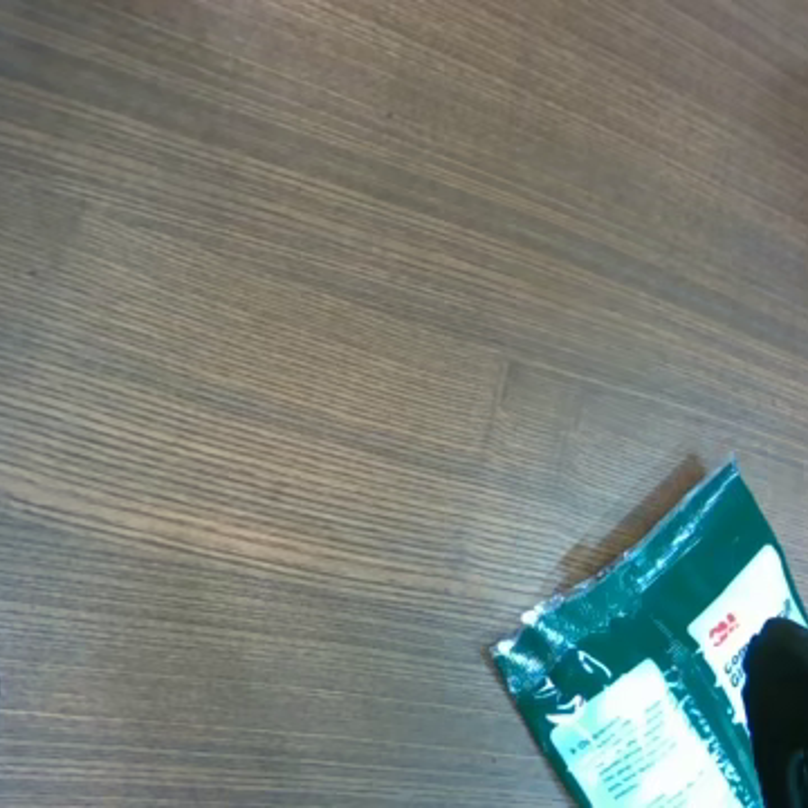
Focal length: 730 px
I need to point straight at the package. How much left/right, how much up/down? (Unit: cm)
9.7 cm right, 14.7 cm down.
